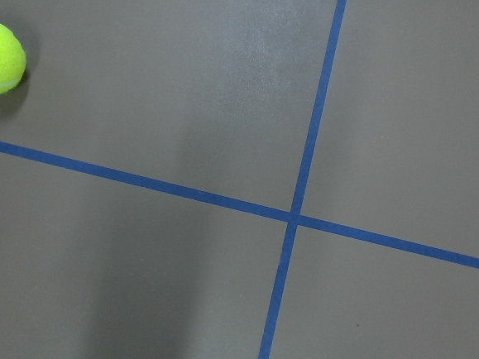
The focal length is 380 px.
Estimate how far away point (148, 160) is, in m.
0.374
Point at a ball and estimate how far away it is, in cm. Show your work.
Location: (5, 53)
Endpoints: (5, 27), (5, 92)
Size in pixels = 92 − 27 = 65 px
Real size ≈ 5.6 cm
Depth = focal length × real size ÷ size in pixels = 380 × 5.6 ÷ 65 = 32.7 cm
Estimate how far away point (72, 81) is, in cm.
37.9
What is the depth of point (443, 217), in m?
0.389
